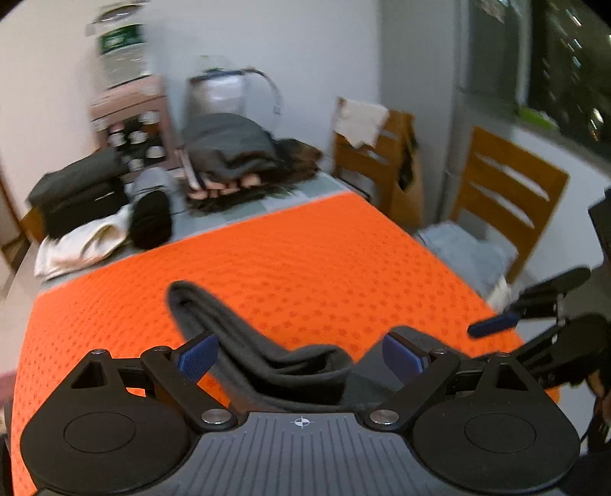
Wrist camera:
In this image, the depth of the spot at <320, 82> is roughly 115 centimeters.
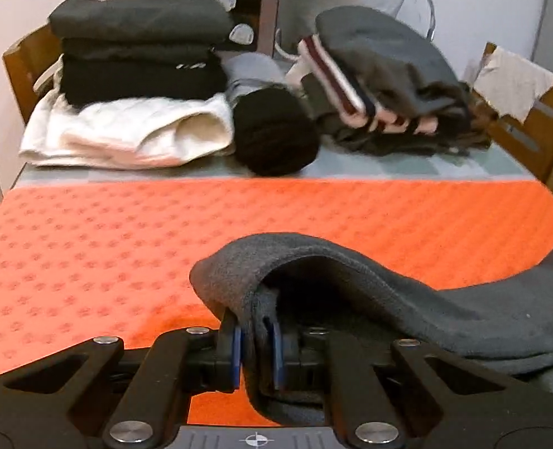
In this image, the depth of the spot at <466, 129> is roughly 64 centimeters.
